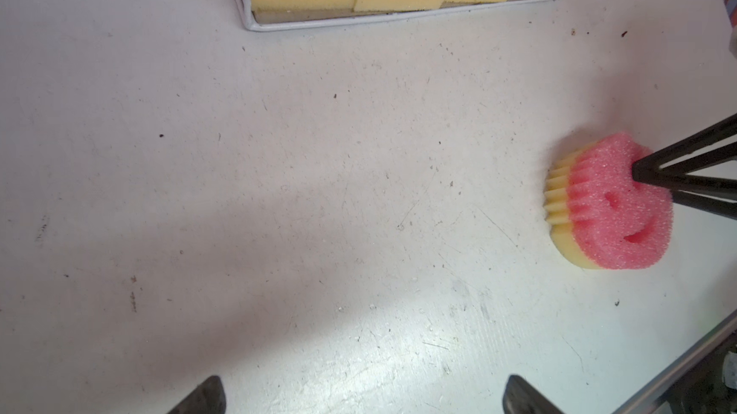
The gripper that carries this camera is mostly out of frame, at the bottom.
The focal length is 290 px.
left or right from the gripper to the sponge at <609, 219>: right
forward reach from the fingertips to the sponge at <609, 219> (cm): 13.7
